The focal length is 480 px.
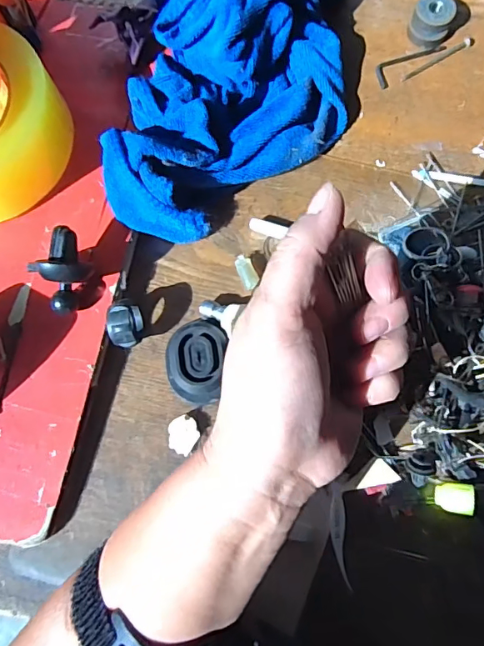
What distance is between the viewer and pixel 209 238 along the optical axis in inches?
13.01

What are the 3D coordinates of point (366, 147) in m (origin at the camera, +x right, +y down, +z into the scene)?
(0.090, -0.126, 0.345)

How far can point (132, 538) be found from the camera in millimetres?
202

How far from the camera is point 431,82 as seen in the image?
35.7 cm

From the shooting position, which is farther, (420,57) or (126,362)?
(420,57)

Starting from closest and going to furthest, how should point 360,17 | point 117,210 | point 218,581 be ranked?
point 218,581, point 117,210, point 360,17

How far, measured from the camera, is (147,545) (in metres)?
0.20

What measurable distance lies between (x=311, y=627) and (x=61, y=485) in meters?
0.16

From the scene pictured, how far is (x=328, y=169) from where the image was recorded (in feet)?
1.12

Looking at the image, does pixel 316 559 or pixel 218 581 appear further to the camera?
pixel 316 559

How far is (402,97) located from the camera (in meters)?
0.35

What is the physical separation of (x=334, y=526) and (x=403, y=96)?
30.2cm

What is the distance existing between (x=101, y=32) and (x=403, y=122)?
0.766ft

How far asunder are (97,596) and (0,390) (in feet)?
0.47

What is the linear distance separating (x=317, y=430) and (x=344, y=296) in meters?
0.06

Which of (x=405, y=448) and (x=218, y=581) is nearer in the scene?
(x=218, y=581)

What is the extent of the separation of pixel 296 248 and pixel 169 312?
0.16 metres

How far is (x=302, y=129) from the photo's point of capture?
33.1 cm

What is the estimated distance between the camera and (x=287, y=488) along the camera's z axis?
18.5cm

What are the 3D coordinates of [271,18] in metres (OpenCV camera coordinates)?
(0.019, -0.199, 0.315)

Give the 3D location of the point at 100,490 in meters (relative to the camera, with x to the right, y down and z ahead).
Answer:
(-0.083, 0.099, 0.289)

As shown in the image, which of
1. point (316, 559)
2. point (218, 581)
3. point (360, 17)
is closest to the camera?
point (218, 581)

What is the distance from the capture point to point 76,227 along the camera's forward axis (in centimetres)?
31.4
